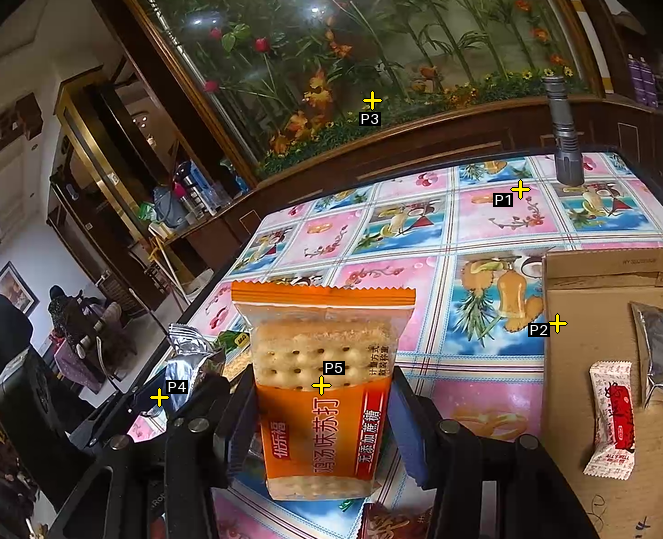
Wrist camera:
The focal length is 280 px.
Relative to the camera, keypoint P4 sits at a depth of 7.0 inches.
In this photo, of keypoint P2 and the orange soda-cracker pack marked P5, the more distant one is keypoint P2.
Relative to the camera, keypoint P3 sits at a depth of 42.1 inches.
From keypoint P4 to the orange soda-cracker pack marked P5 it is 6.6 inches.
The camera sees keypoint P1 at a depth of 12.4 inches.
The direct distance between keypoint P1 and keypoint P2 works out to 9.3 inches.
